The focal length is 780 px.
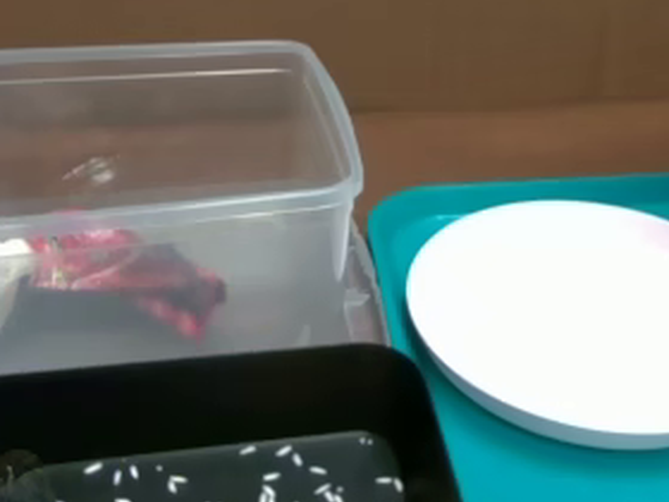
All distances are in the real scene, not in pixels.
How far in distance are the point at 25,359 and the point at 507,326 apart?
0.214 metres

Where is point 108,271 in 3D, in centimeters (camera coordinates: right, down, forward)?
(-8.4, 0.7, 30.5)

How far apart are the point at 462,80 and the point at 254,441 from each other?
388 mm

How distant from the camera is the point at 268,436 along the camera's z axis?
1.082ft

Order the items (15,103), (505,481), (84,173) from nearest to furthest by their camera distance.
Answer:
1. (505,481)
2. (15,103)
3. (84,173)

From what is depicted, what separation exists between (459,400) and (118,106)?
254 millimetres

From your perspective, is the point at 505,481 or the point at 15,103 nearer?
the point at 505,481

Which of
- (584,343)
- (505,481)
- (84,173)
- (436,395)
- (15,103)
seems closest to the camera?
(505,481)

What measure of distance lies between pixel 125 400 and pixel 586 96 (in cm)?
47.9

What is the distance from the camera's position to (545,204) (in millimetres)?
444

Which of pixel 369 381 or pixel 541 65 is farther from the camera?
pixel 541 65

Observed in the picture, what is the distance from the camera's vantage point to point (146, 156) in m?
0.471

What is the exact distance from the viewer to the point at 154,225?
293 mm

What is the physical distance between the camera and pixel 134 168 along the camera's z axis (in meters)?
0.474

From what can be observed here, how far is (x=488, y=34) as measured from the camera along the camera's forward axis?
60.3cm

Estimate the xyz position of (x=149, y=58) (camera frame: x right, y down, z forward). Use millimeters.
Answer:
(-100, -106, 437)

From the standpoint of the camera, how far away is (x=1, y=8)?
563 millimetres

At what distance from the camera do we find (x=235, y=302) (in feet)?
1.040

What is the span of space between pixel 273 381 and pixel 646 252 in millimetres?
230

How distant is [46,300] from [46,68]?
7.09 inches

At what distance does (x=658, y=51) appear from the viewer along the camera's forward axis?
0.626m

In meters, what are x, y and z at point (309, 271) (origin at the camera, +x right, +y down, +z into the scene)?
(-0.009, 0.008, 0.316)
